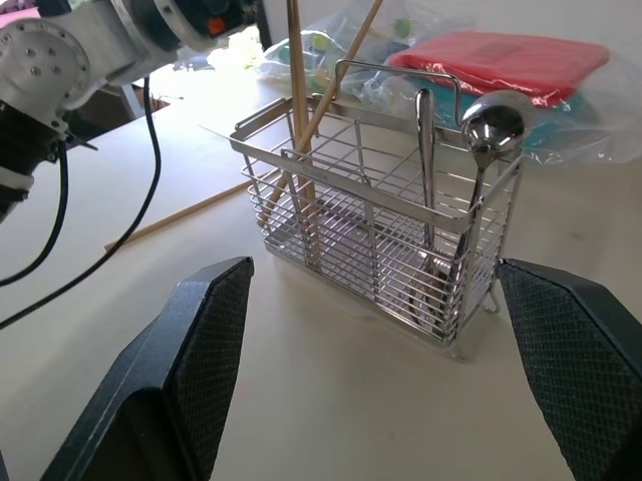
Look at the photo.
What's the length of the vector from the metal spoon located at <482, 161> to point <554, 281>?
Answer: 19.2 cm
Camera distance of point <565, 326>?
Answer: 7.3 cm
From this vantage point, how far off is the metal spoon located at <482, 161>?
Answer: 25.1 cm
Which of these two is further from the camera: point <429, 67>, point <554, 281>?
Answer: Point <429, 67>
Point <112, 72> is how far from the camera?
Answer: 29.9 cm
Report the depth value at point <441, 131>.
Answer: 27.2 cm
